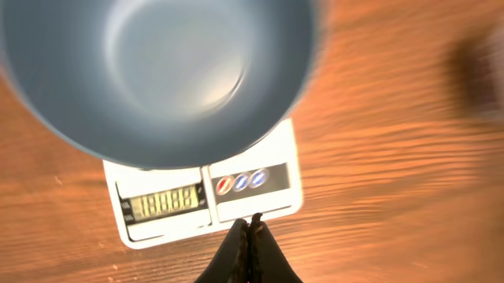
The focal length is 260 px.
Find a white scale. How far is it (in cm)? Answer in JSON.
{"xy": [176, 204], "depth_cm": 20.9}
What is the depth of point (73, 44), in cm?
16.4
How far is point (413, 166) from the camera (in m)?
0.257
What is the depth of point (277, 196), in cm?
22.2
